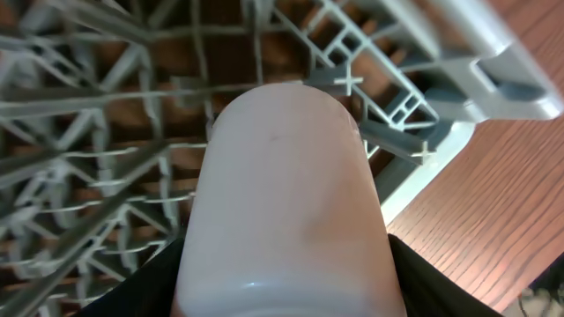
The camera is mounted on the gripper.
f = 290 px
Of point 392,244 and point 160,152, nearest the camera position is point 392,244.
From the viewpoint, point 477,72 is farther than point 408,286 by approximately 7 centimeters.
From the lens, point 354,151 is about 9 centimeters away.
Point 556,173 sits 26 centimeters from the camera.
From where the picture was taken, point 151,171 is about 21 centimeters away.
